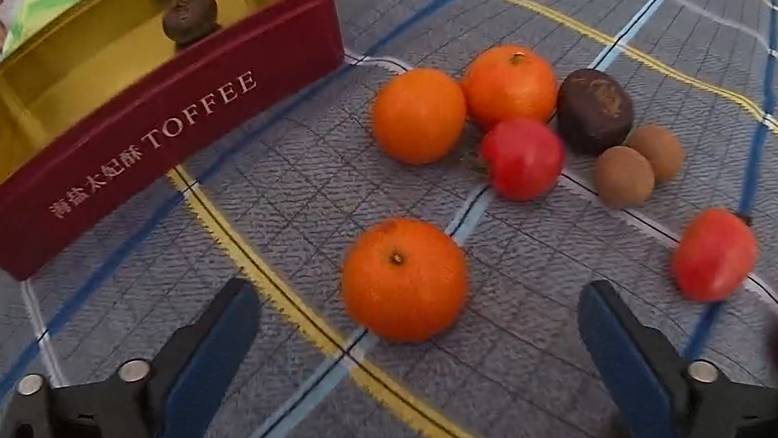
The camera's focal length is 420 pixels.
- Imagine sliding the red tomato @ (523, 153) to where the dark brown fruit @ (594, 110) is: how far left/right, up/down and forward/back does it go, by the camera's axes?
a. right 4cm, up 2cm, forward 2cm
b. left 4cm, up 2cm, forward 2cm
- a
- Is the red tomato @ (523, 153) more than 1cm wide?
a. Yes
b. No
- a
